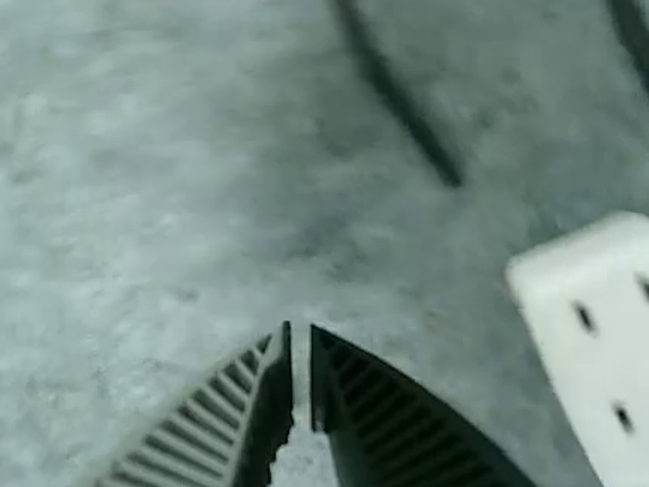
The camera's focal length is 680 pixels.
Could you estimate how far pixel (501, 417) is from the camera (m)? 0.143 metres
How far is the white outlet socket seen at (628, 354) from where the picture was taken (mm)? 117 millimetres
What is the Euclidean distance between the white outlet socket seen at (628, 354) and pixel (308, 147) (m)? 0.072 metres
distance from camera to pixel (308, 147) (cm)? 13.7 centimetres
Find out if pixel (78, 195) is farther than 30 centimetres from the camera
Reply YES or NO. NO
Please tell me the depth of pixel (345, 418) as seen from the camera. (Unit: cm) 9.7 centimetres
